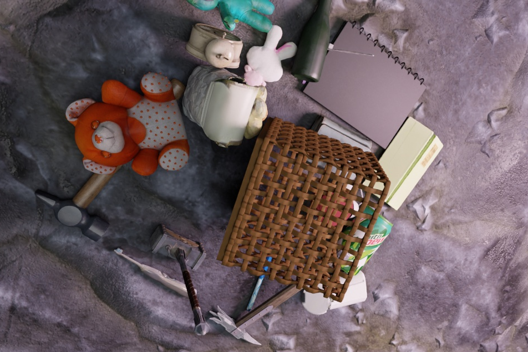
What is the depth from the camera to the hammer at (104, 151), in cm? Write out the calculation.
Edge pixels: (47, 204), (184, 85)
Physical size across the view: about 31.7 cm
Apparent size = sqrt((184 - 47)^2 + (204 - 85)^2) = 181 px
Focal length: about 510 px
Depth = focal length * physical size / apparent size = 510 * 31.7 / 181 = 89.3 cm
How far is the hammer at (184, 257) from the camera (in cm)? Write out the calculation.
Edge pixels: (155, 229), (208, 329)
Physical size across the view: about 19.4 cm
Apparent size = sqrt((208 - 155)^2 + (329 - 229)^2) = 113 px
Depth = focal length * physical size / apparent size = 510 * 19.4 / 113 = 87.6 cm
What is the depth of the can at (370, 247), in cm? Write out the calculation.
Edge pixels: (373, 207), (346, 273)
Physical size across the view: about 15.8 cm
Apparent size = sqrt((373 - 346)^2 + (273 - 207)^2) = 71 px
Depth = focal length * physical size / apparent size = 510 * 15.8 / 71 = 113.5 cm
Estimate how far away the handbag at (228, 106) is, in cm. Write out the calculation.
Edge pixels: (183, 97), (265, 97)
Physical size across the view: about 14.0 cm
Apparent size = 265 - 183 = 82 px
Depth = focal length * physical size / apparent size = 510 * 14.0 / 82 = 87.1 cm
